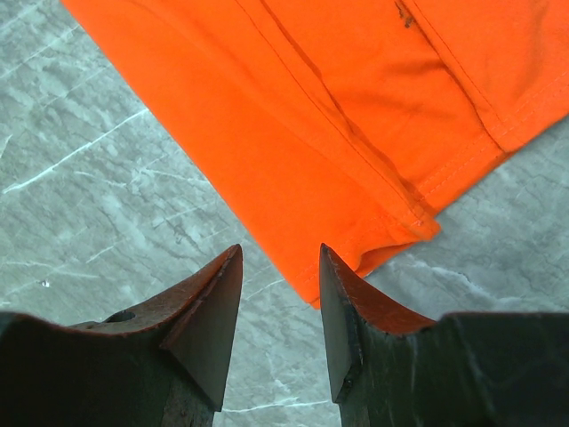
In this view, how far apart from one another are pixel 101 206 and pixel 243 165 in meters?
0.125

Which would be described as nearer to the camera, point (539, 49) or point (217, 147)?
point (539, 49)

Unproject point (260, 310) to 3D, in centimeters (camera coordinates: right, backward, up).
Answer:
(-2.2, -24.4, -6.9)

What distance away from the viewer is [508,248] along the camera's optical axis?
0.199 metres

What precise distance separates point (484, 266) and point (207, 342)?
6.90 inches

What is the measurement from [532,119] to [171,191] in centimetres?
22.1

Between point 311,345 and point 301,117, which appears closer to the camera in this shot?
point 301,117

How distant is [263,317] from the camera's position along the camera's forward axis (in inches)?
9.64

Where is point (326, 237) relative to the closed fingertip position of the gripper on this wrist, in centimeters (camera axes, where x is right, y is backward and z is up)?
(2.7, -6.3, 0.3)

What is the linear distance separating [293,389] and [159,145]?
0.196 m

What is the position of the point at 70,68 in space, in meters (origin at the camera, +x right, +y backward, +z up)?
(-0.159, -0.249, 0.103)

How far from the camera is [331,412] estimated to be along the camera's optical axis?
0.803ft

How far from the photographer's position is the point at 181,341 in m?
0.072

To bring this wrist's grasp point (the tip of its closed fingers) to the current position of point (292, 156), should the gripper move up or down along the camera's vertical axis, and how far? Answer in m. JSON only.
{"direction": "up", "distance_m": 0.052}

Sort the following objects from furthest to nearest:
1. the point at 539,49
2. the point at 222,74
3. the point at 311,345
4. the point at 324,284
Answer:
the point at 311,345
the point at 222,74
the point at 539,49
the point at 324,284

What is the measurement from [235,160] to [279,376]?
0.156 metres

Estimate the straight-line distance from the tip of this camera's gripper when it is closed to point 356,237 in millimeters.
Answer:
72

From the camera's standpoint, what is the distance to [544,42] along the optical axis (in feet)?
0.545

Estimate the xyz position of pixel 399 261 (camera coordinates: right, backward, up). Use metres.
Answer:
(0.067, -0.215, -0.031)

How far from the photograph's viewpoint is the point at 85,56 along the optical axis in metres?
0.245

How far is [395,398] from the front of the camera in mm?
51

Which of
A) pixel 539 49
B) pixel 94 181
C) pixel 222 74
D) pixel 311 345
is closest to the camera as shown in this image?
pixel 539 49

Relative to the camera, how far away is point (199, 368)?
8.5 centimetres

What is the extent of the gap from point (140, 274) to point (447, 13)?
26.0cm

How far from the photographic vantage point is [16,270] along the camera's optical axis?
0.296 meters

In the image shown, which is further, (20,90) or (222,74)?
(20,90)

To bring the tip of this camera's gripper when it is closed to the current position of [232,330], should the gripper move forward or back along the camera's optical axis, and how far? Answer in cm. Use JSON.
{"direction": "back", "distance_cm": 2.2}
